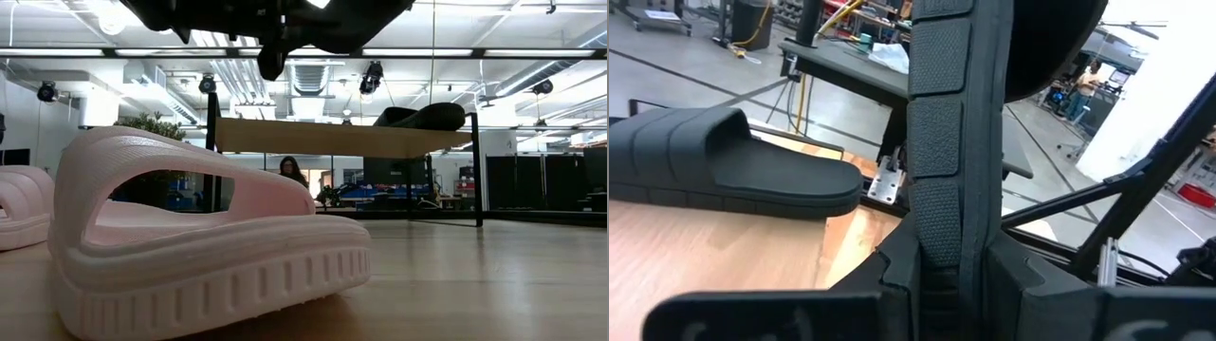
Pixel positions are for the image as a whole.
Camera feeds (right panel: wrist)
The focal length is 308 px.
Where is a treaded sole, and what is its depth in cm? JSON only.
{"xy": [940, 142], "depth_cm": 8.4}
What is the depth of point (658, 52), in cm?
309.3
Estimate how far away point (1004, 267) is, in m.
0.071
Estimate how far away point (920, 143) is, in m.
0.086
